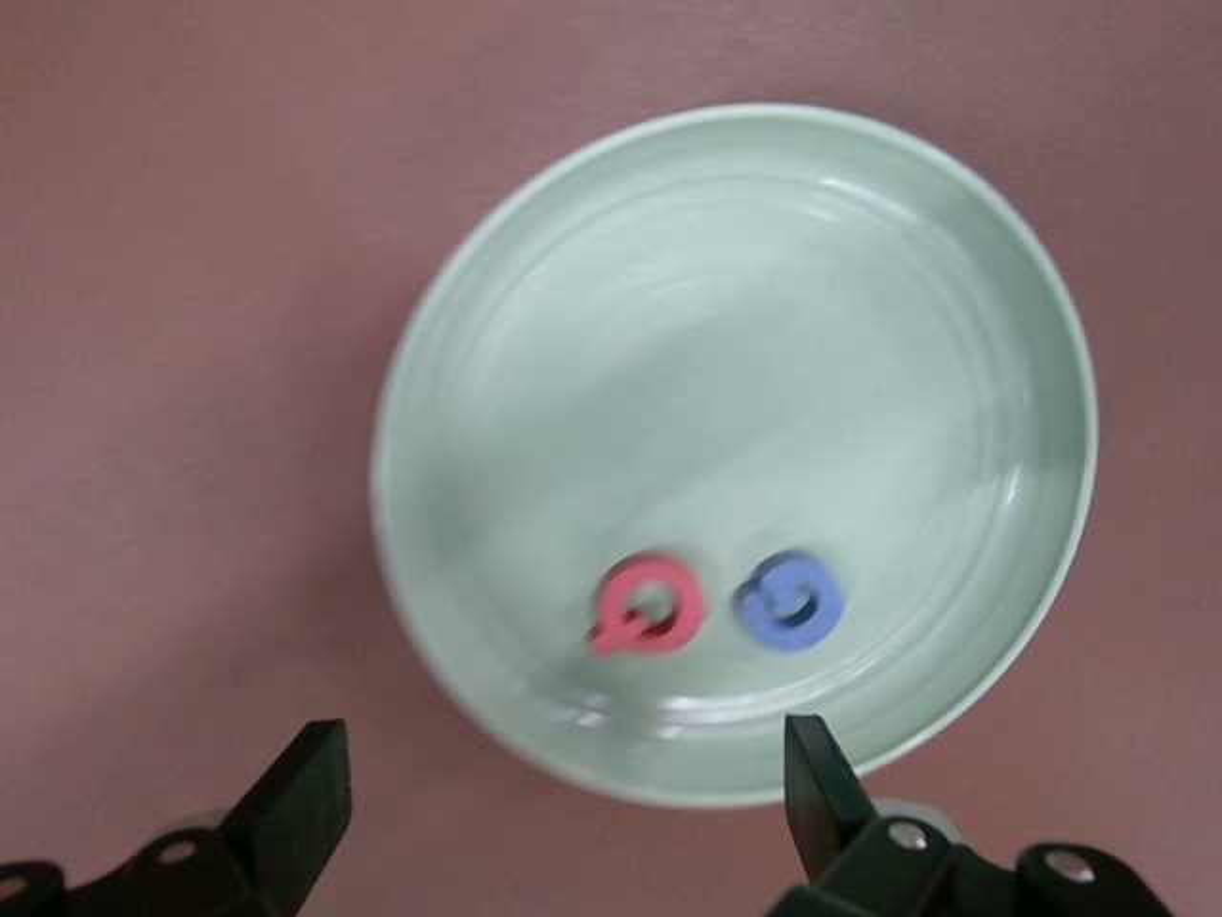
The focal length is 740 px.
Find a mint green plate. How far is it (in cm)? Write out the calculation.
Location: (573, 342)
Endpoints: (381, 565), (1085, 344)
Apparent span = sqrt((1085 - 381)^2 + (565 - 344)^2) = 738 px
Actual span ≈ 19.6 cm
Depth = focal length * actual span / apparent span = 740 * 19.6 / 738 = 19.7 cm
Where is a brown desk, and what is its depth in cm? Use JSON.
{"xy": [172, 289], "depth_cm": 20.1}
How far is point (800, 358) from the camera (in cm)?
21.4
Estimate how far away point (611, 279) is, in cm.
20.4
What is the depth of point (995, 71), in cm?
20.0
